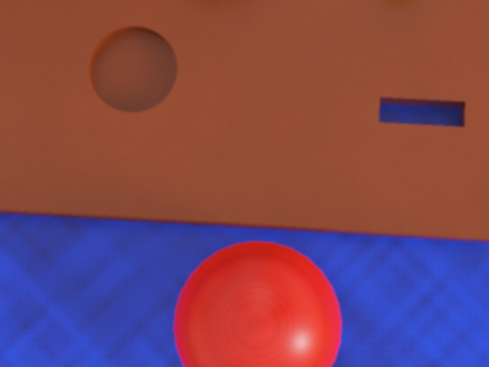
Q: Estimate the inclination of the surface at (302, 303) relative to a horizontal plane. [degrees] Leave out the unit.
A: 36
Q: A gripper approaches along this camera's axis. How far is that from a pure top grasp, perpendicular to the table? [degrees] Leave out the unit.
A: 7
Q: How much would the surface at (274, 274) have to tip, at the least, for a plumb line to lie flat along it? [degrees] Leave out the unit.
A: 53
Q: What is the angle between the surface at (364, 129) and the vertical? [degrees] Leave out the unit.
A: 90
